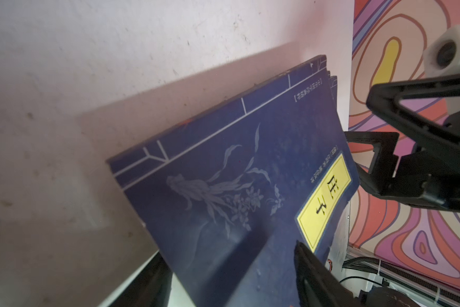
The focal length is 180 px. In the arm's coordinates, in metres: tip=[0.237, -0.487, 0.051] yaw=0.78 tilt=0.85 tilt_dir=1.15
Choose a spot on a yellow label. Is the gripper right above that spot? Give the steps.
Yellow label: at (312, 218)
Spot straight below the gripper: (232, 253)
Offset right in the picture ≈ 0.079 m
Offset up in the picture ≈ -0.008 m, after correcting for the viewing angle (in raw pixels, the point is above the landing spot)
Picture right, in the arm's axes = (cos(yaw), sin(yaw)) = (cos(0.78), sin(0.78)) = (0.711, 0.703)
Picture up, in the arm's axes = (-sin(yaw), cos(yaw)) = (-0.703, 0.711)
Move = offset right × picture right + offset up × picture up = 0.079 × (0.711, 0.703) + (-0.008) × (-0.703, 0.711) = (0.062, 0.050) m
Goal = tip + move = (0.237, -0.487) + (0.062, 0.050) = (0.299, -0.437) m
Distance to move = √(0.062² + 0.050²) = 0.080 m
Lined up (within 0.02 m)? 0.080 ≥ 0.02, so no
